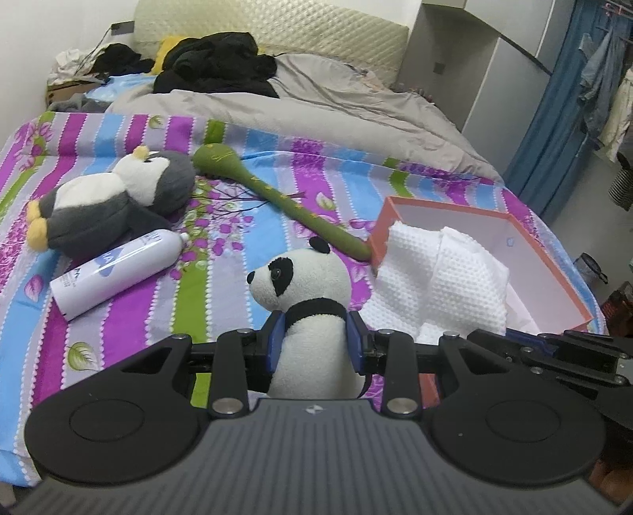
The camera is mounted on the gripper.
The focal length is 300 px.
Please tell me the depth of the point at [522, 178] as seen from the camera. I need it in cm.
It's about 205.0 cm away.
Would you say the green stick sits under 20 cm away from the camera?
nope
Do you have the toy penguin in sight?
yep
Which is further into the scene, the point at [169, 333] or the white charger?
This image doesn't seem to have a white charger in it.
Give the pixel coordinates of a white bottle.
[119, 271]
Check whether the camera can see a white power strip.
nope
